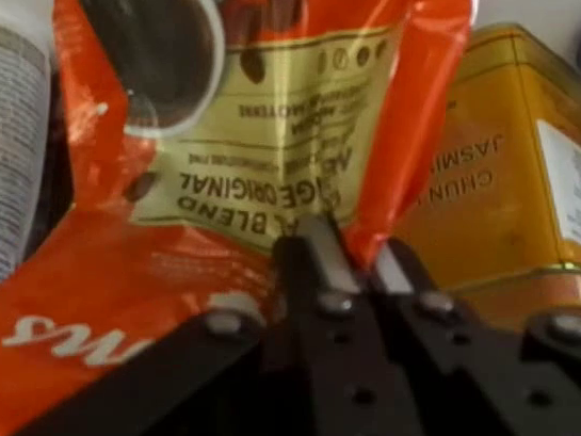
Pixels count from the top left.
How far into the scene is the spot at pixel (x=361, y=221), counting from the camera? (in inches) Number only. 6.3
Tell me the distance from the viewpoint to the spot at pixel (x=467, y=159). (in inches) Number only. 11.1
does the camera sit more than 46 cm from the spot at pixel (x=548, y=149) no
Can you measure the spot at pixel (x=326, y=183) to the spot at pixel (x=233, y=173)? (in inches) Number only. 0.8
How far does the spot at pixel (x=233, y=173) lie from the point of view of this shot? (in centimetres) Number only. 17.1
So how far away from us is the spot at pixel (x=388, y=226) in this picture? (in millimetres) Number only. 159
